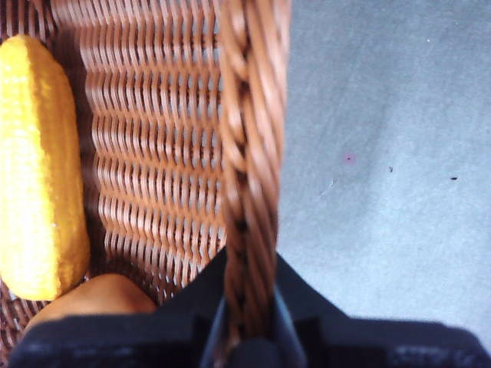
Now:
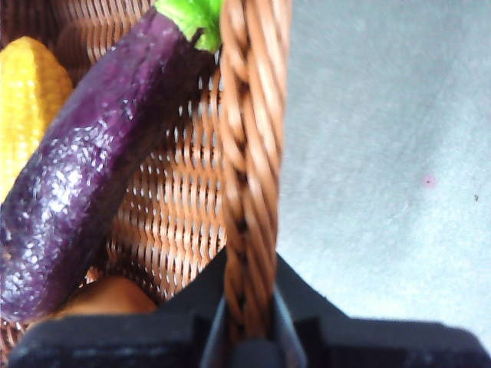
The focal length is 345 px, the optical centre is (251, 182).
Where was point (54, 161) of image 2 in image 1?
out of view
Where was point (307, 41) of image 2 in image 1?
hidden
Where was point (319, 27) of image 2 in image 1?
hidden
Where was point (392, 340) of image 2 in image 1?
on the gripper
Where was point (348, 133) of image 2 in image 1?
hidden
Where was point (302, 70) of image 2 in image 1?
hidden
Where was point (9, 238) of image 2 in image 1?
out of view
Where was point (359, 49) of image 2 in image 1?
hidden
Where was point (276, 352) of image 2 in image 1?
on the gripper
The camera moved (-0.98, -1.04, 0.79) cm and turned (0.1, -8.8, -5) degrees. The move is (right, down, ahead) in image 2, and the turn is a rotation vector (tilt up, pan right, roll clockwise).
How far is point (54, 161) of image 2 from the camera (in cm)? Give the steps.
In image 1: out of view, so can't triangulate
Depth ≈ 13.2 cm
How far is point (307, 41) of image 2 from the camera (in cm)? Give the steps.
In image 1: hidden, so can't triangulate
Depth ≈ 29.6 cm
